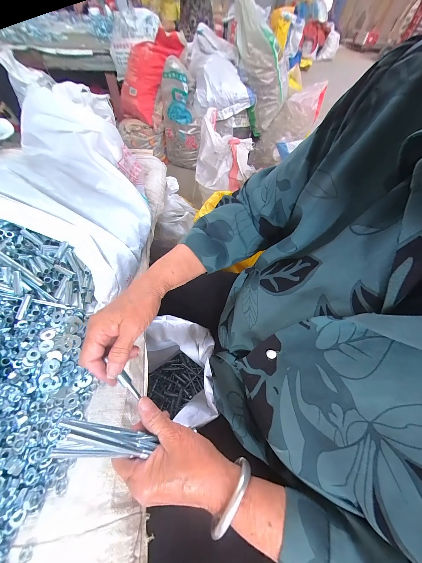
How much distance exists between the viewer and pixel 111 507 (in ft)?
0.78

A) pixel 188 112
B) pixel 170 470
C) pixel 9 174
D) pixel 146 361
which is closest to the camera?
pixel 170 470

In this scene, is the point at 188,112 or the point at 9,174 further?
the point at 188,112

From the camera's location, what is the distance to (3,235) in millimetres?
374

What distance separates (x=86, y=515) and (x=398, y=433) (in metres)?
0.33

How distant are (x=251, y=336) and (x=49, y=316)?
34.7cm

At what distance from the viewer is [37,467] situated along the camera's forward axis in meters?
0.25

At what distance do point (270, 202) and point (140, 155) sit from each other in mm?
597

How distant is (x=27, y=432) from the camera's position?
0.886 ft

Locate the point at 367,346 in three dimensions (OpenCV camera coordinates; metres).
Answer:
(0.119, 0.050, 0.156)

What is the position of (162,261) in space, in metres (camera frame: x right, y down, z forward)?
(-0.070, -0.029, 0.294)

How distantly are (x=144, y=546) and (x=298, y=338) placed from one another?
0.955 feet

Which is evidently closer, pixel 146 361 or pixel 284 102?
pixel 146 361

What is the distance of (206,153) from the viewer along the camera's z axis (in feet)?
2.84

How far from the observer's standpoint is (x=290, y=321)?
223 millimetres

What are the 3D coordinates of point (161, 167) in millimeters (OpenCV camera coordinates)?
(-164, -379, 681)

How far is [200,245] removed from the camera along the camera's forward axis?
0.31m

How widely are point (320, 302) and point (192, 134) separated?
1.54m

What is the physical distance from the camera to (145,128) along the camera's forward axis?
54.50 inches

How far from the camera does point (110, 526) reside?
0.23 meters

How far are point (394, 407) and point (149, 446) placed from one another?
22.9 centimetres

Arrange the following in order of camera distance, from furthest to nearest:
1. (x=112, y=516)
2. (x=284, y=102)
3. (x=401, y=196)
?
(x=284, y=102) → (x=112, y=516) → (x=401, y=196)

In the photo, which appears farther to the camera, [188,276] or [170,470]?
[188,276]
